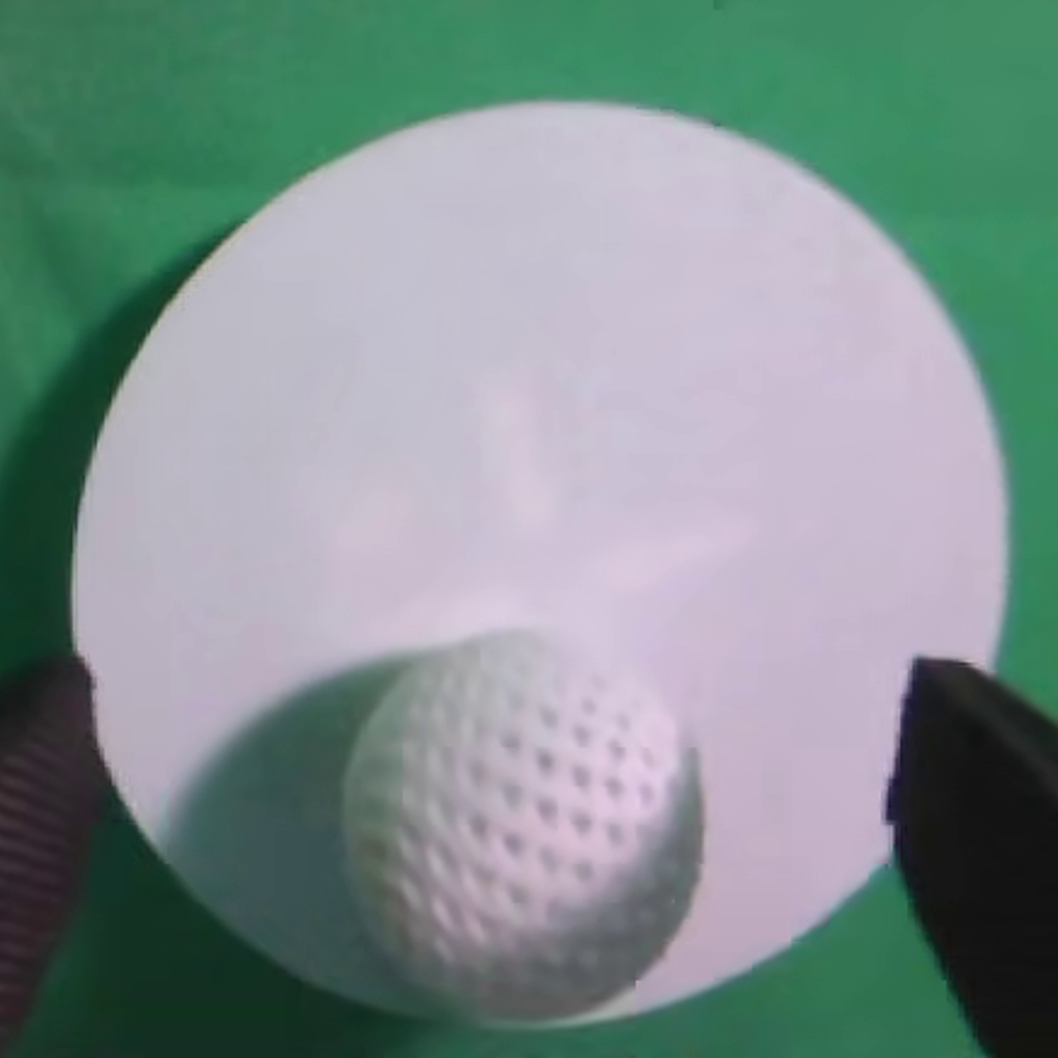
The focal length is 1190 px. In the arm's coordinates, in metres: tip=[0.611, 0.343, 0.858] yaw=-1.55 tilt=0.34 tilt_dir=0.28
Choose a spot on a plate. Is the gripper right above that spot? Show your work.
Plate: pixel (542, 379)
Where the gripper would land: (504, 745)
Error right in the image: about 0.002 m
Error up in the image: about 0.038 m
Image right, in the arm's axes = (cos(yaw), sin(yaw)) = (cos(-1.55), sin(-1.55)) = (0.021, -1.000)
Image up, in the arm's axes = (-sin(yaw), cos(yaw)) = (1.000, 0.021)
Move = error right * image right + error up * image up = 0.002 * (0.021, -1.000) + 0.038 * (1.000, 0.021) = (0.038, -0.001) m
Goal = tip + move = (0.611, 0.343) + (0.038, -0.001) = (0.649, 0.342) m
Distance to move = sqrt(0.038^2 + (-0.001)^2) = 0.038 m
Lined up (within 0.02 m)? 0.038 >= 0.02, so no
